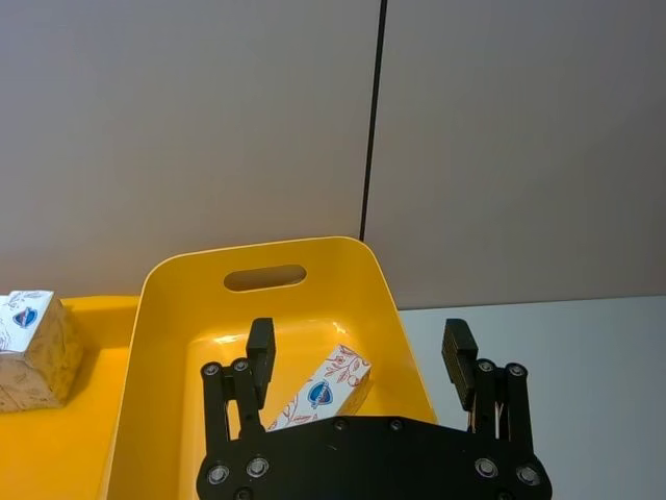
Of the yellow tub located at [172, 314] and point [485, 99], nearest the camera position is point [485, 99].
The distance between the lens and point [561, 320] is 473mm.
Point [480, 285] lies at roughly 458mm from the camera.
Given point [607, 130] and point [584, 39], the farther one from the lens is point [607, 130].
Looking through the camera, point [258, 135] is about 304mm away.
